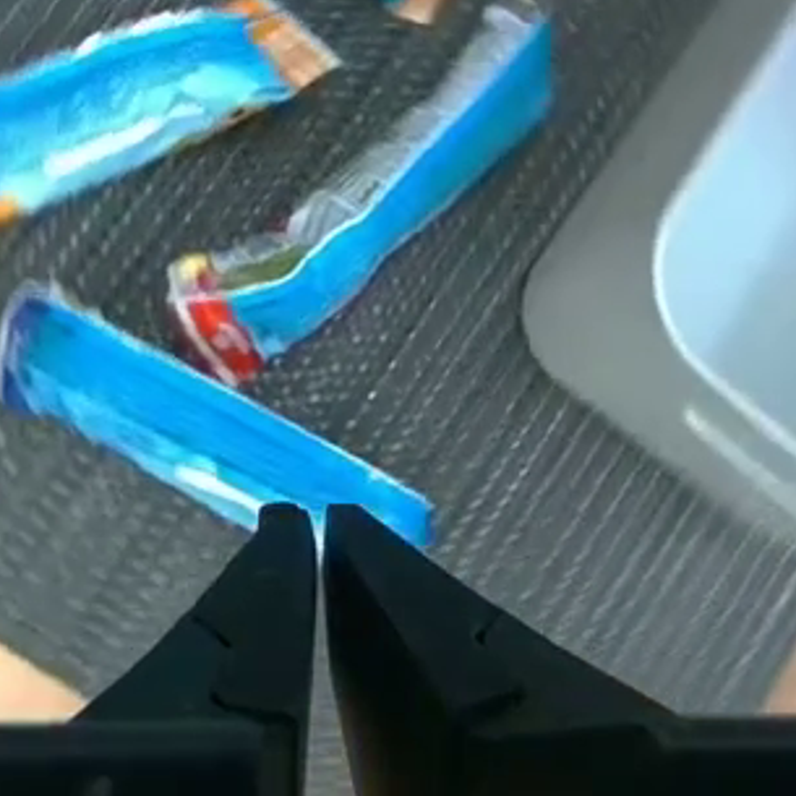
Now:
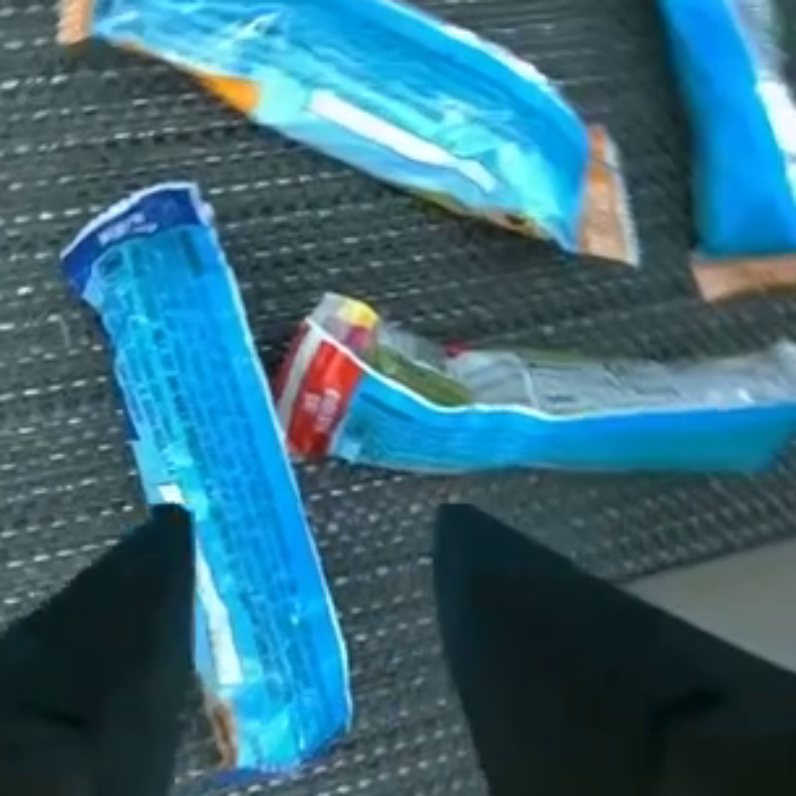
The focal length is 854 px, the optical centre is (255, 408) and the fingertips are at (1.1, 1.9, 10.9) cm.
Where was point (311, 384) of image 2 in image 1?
[209, 331]
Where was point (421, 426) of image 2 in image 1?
[289, 297]
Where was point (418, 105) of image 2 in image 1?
[108, 112]
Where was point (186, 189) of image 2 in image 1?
[28, 292]
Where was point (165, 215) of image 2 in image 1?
[30, 319]
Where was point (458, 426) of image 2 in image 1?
[310, 277]
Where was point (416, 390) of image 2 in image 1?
[268, 278]
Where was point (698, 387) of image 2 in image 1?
[449, 98]
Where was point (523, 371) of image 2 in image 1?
[332, 196]
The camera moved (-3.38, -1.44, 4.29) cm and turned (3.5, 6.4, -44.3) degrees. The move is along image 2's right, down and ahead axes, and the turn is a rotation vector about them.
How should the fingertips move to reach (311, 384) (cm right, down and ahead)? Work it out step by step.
Same point in image 1: (209, 331)
Lens distortion: small
Corrected for the turn = (209, 331) rotated by (-3.5, -6.4, 44.3) degrees = (170, 333)
Disparity in x = 170 − 311 = -141 px
Pixels from centre = 170 − 255 = -85 px
Depth = (focal length × move right − pixels from centre × move ahead) / disparity = (854 × (-3.38) − (-85) × 4.29) / (-141) = (-2886.52 − (-364.65)) / (-141) = -2521.87 / (-141) = 17.9 cm
Right of the camera = (x − centre x) × depth / focal length = (311 − 255) × 17.9 / 854 = 1.2 cm
Down from the camera = (y − centre y) × depth / focal length = (384 − 408) × 17.9 / 854 = -0.5 cm
Offset = (right, down, depth) − fingertips = (1.2, -0.5, 17.9) − (1.1, 1.9, 10.9) = (0.1, -2.4, 7.0) cm
If I closed now, would that point be between the fingertips? no
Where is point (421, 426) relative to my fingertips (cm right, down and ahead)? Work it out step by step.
Same point in image 1: (289, 297)
Lens distortion: small
Corrected for the turn = (289, 297) rotated by (-3.5, -6.4, 44.3) degrees = (251, 365)
Disparity in x = 251 − 421 = -170 px
Pixels from centre = 251 − 255 = -4 px
Depth = (focal length × move right − pixels from centre × move ahead) / disparity = (854 × (-3.38) − (-4) × 4.29) / (-170) = (-2886.52 − (-17.16)) / (-170) = -2869.36 / (-170) = 16.9 cm
Right of the camera = (x − centre x) × depth / focal length = (421 − 255) × 16.9 / 854 = 3.3 cm
Down from the camera = (y − centre y) × depth / focal length = (426 − 408) × 16.9 / 854 = 0.4 cm
Offset = (right, down, depth) − fingertips = (3.3, 0.4, 16.9) − (1.1, 1.9, 10.9) = (2.2, -1.5, 6.0) cm
If I closed now, would that point be between the fingertips? no
